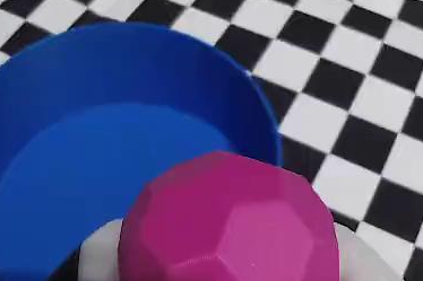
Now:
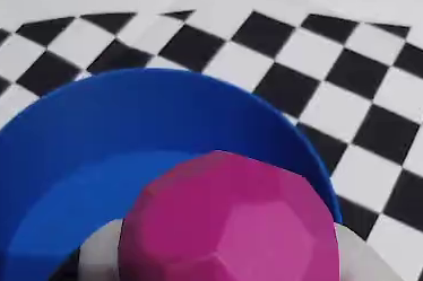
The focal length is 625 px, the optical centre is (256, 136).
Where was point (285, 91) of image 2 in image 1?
[240, 48]
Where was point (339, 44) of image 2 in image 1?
[290, 7]
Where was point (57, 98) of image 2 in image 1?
[32, 54]
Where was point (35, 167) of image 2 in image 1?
[17, 117]
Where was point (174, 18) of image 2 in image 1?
out of view
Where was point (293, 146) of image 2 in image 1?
[241, 85]
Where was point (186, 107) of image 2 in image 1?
[148, 59]
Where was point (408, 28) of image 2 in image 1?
out of view
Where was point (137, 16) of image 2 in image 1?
out of view
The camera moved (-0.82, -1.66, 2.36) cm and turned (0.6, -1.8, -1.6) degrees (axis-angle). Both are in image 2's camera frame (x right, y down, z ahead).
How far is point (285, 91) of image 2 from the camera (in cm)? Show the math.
In image 1: (240, 48)
Lens distortion: small
Without the rotation = (240, 48) rotated by (-0.6, 1.8, 1.6) degrees = (262, 55)
Parallax in y = 55 - 91 = -36 px
Pixels from centre = 55 - 136 = -81 px
Depth = (focal length × move down - pixels from centre × move ahead) / parallax = (625 × (-1.66) - (-81) × 2.36) / (-36) = (-1037.5 - (-191.16)) / (-36) = -846.34 / (-36) = 23.5 cm
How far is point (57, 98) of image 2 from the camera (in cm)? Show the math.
In image 1: (32, 54)
Lens distortion: too large to triangulate
Estimated depth ≈ 17.3 cm
